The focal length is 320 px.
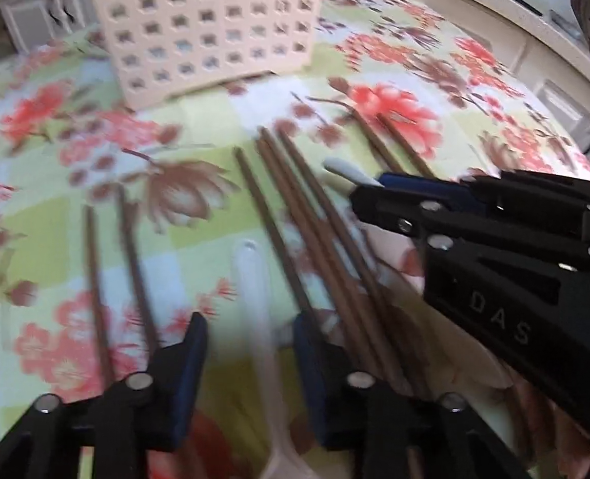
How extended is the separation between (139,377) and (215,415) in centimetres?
5.3

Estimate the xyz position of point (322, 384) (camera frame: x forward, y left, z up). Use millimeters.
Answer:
(78, -8, -39)

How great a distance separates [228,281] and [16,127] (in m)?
0.23

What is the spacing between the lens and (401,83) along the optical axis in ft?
0.80

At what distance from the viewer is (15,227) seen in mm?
134

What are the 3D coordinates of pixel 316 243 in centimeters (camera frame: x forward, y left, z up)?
(15.1, -1.0, -0.2)

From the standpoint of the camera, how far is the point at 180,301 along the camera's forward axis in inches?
5.19

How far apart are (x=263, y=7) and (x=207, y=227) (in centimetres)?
14.5

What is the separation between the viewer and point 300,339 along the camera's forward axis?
10.6 cm

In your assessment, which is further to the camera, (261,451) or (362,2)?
(362,2)

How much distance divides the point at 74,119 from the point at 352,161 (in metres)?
0.20

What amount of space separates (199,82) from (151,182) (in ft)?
0.28

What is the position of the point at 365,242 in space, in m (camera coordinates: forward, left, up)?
(0.158, -0.036, -0.002)

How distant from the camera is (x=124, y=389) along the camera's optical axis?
6.6cm

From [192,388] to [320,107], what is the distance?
0.626 feet

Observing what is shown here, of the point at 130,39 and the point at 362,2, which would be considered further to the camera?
the point at 362,2

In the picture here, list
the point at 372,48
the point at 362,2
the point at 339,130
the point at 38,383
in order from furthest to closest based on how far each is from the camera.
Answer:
the point at 362,2
the point at 372,48
the point at 339,130
the point at 38,383

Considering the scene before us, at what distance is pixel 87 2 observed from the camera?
1.729 feet

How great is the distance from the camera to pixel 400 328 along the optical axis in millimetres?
138

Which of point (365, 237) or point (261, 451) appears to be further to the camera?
point (365, 237)

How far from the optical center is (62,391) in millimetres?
101

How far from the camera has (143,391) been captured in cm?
6.7

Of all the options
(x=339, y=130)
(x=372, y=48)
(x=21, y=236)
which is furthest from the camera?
(x=372, y=48)
